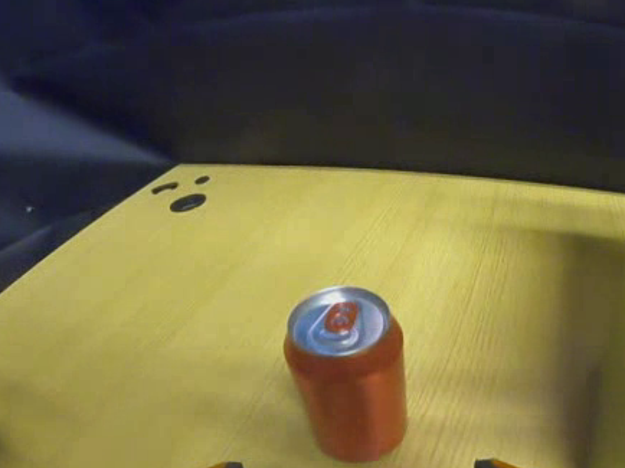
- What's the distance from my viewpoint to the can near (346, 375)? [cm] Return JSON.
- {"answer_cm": 22.7}
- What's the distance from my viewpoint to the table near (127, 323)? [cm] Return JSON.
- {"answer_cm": 42.5}
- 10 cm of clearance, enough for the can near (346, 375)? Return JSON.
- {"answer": true}
